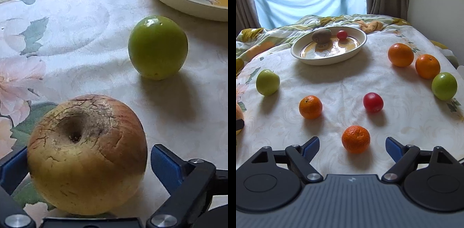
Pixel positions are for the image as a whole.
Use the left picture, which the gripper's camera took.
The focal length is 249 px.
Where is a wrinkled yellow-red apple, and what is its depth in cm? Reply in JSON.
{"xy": [88, 153], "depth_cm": 11.2}
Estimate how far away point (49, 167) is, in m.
0.115
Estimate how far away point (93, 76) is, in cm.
22.6
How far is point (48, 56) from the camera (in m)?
0.250
